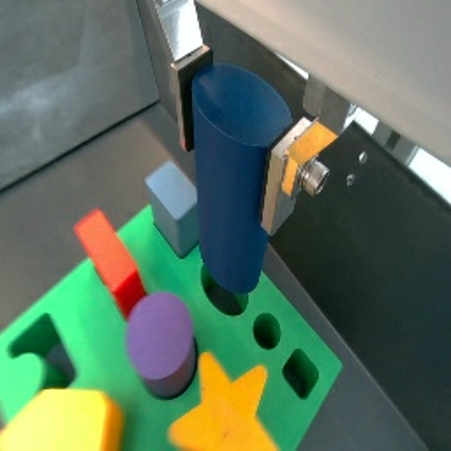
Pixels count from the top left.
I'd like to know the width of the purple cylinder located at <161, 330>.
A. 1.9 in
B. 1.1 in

A.

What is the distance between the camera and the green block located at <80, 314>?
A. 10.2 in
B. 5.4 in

A.

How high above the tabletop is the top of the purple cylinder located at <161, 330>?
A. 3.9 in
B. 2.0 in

A.

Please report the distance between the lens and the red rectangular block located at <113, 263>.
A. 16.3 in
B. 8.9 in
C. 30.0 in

B.

